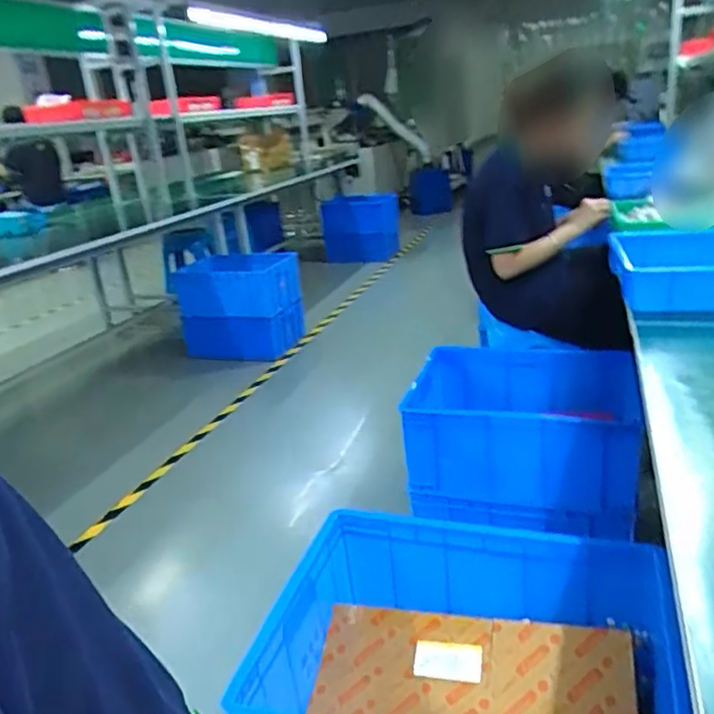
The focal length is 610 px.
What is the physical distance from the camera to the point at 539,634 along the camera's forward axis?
35.39 inches

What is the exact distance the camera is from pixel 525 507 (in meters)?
1.401

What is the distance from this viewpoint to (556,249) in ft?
5.829

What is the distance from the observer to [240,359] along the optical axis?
294.3 centimetres

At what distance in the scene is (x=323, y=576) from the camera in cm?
102.9

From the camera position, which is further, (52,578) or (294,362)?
(294,362)

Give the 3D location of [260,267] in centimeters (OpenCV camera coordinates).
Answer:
(-45.7, -42.1, 290.0)

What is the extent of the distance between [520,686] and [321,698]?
304 millimetres

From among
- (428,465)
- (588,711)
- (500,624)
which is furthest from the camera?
(428,465)

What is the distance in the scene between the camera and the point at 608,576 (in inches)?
37.03

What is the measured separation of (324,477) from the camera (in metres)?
2.138

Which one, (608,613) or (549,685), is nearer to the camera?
(549,685)

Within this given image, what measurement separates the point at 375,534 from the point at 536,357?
0.791 metres

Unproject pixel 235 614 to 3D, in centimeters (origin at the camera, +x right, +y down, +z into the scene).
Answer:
(-38.3, 81.0, 193.3)

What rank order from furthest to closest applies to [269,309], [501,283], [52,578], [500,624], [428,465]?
[269,309] > [501,283] > [428,465] > [500,624] > [52,578]

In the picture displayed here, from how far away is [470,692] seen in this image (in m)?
0.876

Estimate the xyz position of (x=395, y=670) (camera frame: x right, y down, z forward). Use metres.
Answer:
(0.058, 0.476, 0.934)

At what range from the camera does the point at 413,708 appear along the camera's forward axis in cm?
88.9

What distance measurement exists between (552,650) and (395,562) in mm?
274

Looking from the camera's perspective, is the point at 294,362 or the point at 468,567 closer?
the point at 468,567

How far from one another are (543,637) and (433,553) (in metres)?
0.208

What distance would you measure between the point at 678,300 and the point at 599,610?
1.705 ft

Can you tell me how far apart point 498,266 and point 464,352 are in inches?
11.35
